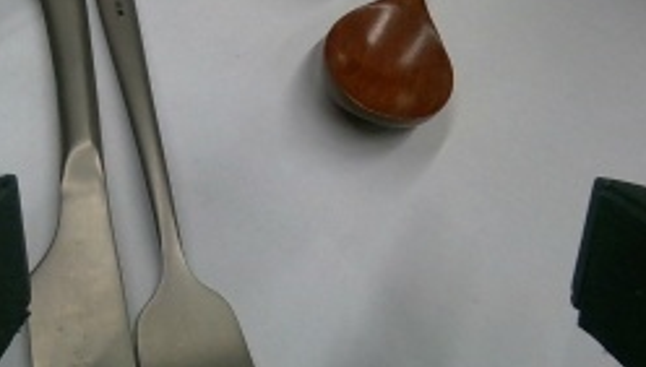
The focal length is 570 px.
Q: Which one is farther, camera-wise: the point at column 165, row 102 or the steel four-tined fork at column 181, row 303?
A: the point at column 165, row 102
Q: For the log: distance between the point at column 165, row 102 and the flat steel table knife at column 79, row 277?
A: ~2.4 in
Q: What's the depth of the flat steel table knife at column 79, row 277 in this frame?
A: ~4.8 in
Q: How far is the point at column 152, row 128 from me, looking through this camera?
A: ~6.0 in
